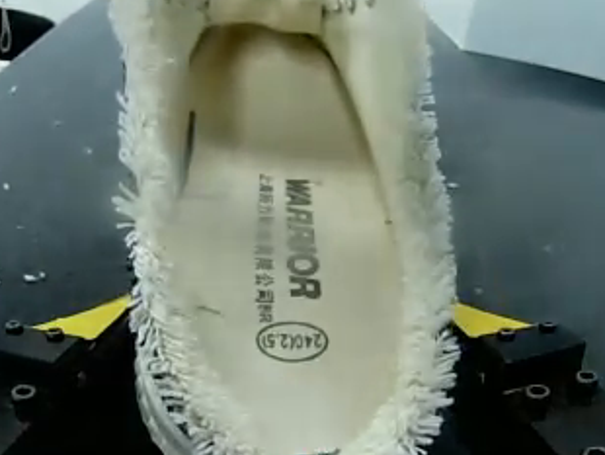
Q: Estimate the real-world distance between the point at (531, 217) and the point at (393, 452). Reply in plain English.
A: Straight-line distance, the point at (531, 217) to the point at (393, 452): 145 mm.
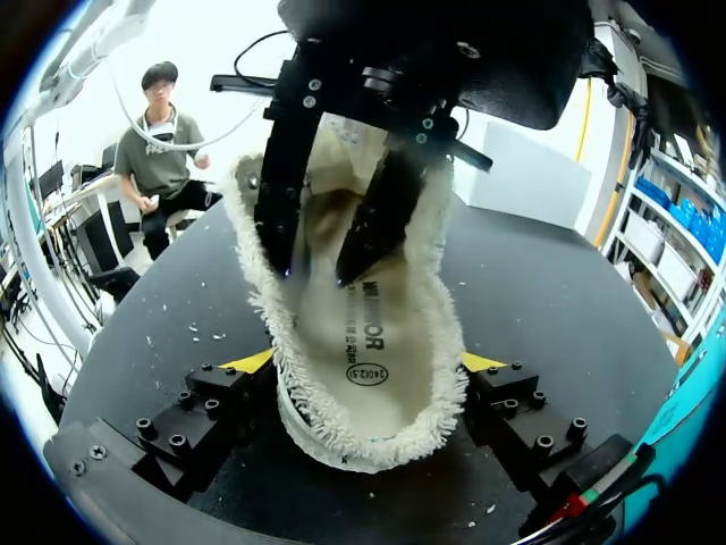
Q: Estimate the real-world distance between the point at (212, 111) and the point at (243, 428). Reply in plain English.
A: Straight-line distance, the point at (212, 111) to the point at (243, 428): 1806 mm.
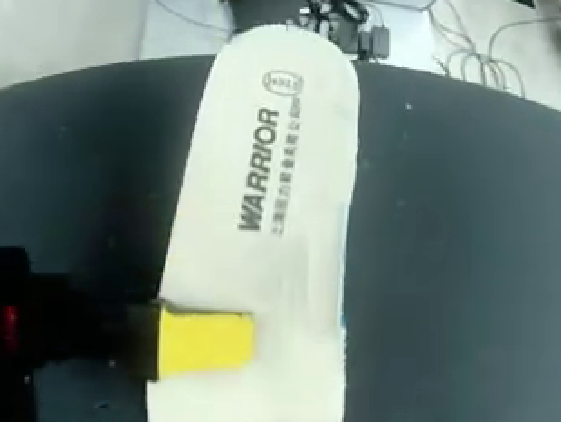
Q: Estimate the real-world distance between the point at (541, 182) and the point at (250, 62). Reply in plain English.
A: Straight-line distance, the point at (541, 182) to the point at (250, 62): 300 mm.
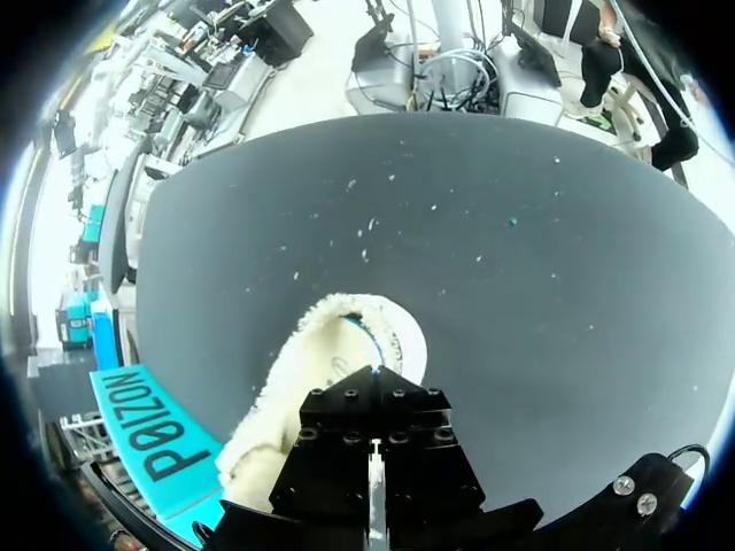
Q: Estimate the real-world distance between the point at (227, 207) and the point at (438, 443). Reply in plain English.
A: Straight-line distance, the point at (227, 207) to the point at (438, 443): 272 mm.
